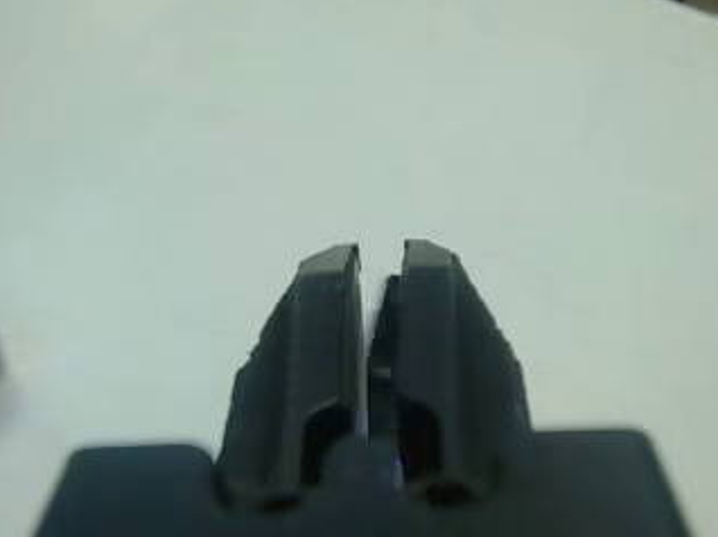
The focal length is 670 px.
Q1. what is distance of the spot at [249, 125] to the camera
(A) 32.5 cm
(B) 71.8 cm
(C) 48.3 cm
A1. (A)

Q2. Estimate depth: the spot at [208, 335].
(A) 23.5 cm
(B) 36.7 cm
(C) 57.4 cm
A2. (A)

Q3. What's the distance to the spot at [84, 100] from the camera position?
(A) 61.3 cm
(B) 31.4 cm
A3. (B)

Q4. Relative to the camera, is the spot at [418, 109] nearer than the spot at [34, 213]?
(A) Yes
(B) No
A4. (B)

Q5. From the camera, how far is the spot at [109, 16]?
(A) 380.3 cm
(B) 80.0 cm
(C) 174.5 cm
(D) 36.7 cm
A5. (D)

